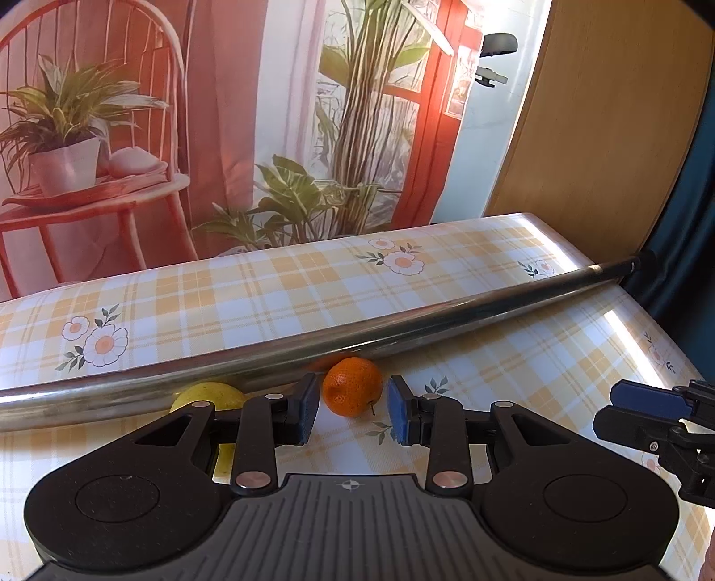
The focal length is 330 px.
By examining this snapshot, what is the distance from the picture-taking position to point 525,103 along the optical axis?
1.359 ft

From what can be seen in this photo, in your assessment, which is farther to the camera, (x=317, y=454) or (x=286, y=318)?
(x=286, y=318)

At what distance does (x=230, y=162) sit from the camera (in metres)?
0.495

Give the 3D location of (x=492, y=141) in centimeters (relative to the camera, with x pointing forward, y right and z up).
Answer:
(94.1, 46.8, 52.9)

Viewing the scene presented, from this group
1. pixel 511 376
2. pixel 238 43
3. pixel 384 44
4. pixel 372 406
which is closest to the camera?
pixel 372 406

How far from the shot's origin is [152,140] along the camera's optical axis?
0.406 metres

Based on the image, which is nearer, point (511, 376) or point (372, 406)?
point (372, 406)

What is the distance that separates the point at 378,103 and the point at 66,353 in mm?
549

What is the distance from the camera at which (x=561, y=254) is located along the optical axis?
39.4 centimetres

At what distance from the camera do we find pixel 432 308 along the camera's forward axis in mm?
228

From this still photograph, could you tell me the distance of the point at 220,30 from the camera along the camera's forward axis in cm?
32.7

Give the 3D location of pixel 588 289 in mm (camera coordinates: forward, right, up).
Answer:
(320, 281, 14)

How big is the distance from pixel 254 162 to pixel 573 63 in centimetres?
55.5

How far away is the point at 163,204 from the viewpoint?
48.6 cm

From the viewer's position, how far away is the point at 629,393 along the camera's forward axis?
0.133m

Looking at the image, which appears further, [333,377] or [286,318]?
[286,318]

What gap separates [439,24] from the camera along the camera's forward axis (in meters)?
0.409

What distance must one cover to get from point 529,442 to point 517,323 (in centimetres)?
21.8

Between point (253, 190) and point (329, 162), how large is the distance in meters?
0.141

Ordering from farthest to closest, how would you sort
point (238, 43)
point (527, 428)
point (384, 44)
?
point (384, 44) > point (238, 43) > point (527, 428)

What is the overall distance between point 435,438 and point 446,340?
0.175m

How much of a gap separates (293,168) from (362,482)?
554 millimetres

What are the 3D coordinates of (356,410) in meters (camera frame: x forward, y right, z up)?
(0.175, 0.003, -0.060)
